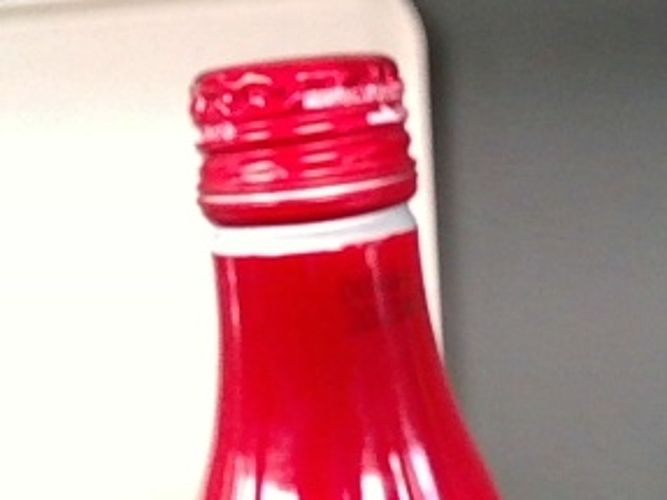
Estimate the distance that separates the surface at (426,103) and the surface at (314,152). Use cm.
Measured point to point, the surface at (426,103) and the surface at (314,152) are 26.4 centimetres apart.
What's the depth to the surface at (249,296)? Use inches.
The surface at (249,296) sits 4.4 inches from the camera.
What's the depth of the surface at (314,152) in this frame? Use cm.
The surface at (314,152) lies at roughly 10.7 centimetres from the camera.
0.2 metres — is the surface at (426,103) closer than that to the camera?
nope
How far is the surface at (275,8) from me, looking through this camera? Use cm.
From where the picture was taken, the surface at (275,8) is about 37.6 centimetres away.
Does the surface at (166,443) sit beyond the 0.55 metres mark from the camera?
nope
